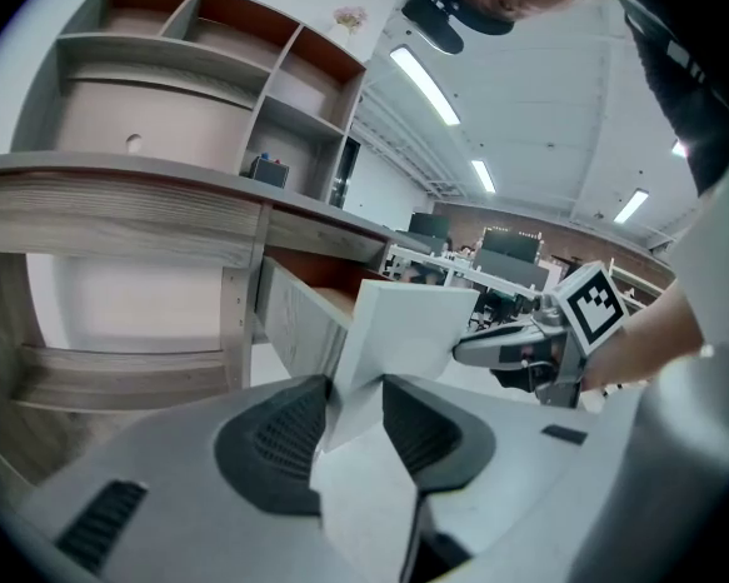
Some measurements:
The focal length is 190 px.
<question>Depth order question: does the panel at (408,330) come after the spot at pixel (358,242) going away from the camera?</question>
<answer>no</answer>
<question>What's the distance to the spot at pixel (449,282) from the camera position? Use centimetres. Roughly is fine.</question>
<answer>222 cm</answer>
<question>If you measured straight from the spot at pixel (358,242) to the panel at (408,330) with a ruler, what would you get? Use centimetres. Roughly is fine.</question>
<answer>20 cm</answer>
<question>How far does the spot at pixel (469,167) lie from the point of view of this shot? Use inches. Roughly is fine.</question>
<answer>119 in</answer>
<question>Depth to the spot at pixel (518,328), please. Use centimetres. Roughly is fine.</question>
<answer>20 cm</answer>
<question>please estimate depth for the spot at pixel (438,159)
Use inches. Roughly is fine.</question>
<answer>121 in</answer>
